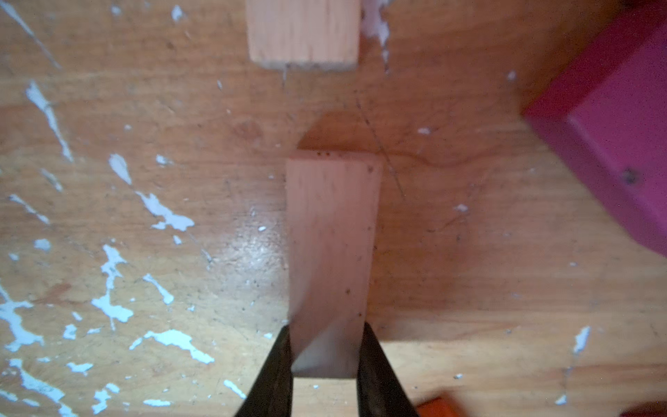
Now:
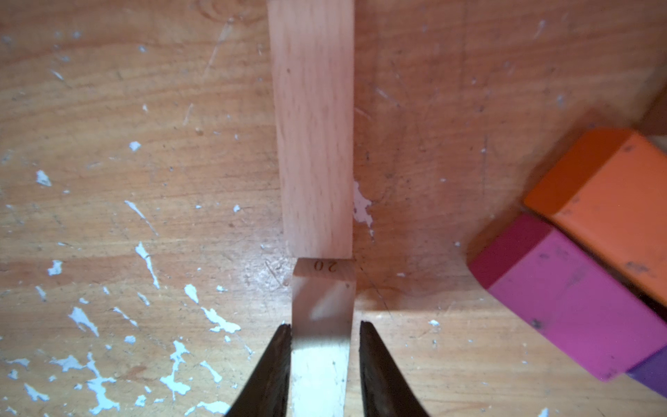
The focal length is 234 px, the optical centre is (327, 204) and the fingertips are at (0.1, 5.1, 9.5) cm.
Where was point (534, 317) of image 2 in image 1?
[628, 164]
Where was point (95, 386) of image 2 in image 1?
[6, 313]
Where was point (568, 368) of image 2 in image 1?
[628, 271]
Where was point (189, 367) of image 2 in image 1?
[128, 283]
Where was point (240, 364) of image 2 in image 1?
[197, 277]
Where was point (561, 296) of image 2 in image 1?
out of view
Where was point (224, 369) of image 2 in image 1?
[176, 286]
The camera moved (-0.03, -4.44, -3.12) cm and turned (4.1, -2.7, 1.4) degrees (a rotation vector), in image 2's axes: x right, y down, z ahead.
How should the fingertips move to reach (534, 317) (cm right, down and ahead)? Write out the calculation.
Same point in image 1: (628, 164)
Lens distortion: small
With the camera's turn undone = (628, 164) rotated by (-4.1, 2.7, -1.4) degrees = (655, 171)
Shift in y = 171 − 317 = -146 px
Pixels from centre = 171 − 204 = -33 px
Depth = (focal length × move down − pixels from centre × move ahead) ÷ shift = (234 × (-4.44) − (-33) × (-3.12)) ÷ (-146) = (-1038.96 − 102.96) ÷ (-146) = -1141.92 ÷ (-146) = 7.8 cm
Right of the camera ≈ 7.0 cm
Down from the camera ≈ 3.5 cm
From the fingertips = (right, down, depth) − fingertips = (7.0, 3.5, 7.8) − (0.1, 5.1, 9.5) = (6.9, -1.6, -1.7) cm
Would the fingertips close on that exact spot? no
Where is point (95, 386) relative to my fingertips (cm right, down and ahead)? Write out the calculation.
Same point in image 1: (6, 313)
Lens distortion: small
With the camera's turn undone = (6, 313) rotated by (-4.1, 2.7, -1.4) degrees = (28, 334)
Shift in x = 28 − 95 = -67 px
Pixels from centre = 28 − 327 = -299 px
Depth = (focal length × move right − pixels from centre × move ahead) ÷ shift = (234 × (-0.03) − (-299) × (-3.12)) ÷ (-67) = (-7.02 − 932.88) ÷ (-67) = -939.9 ÷ (-67) = 14.0 cm
Right of the camera ≈ -13.9 cm
Down from the camera ≈ 10.2 cm
From the fingertips = (right, down, depth) − fingertips = (-13.9, 10.2, 14.0) − (0.1, 5.1, 9.5) = (-14.0, 5.1, 4.5) cm
Would the fingertips close on that exact spot? no
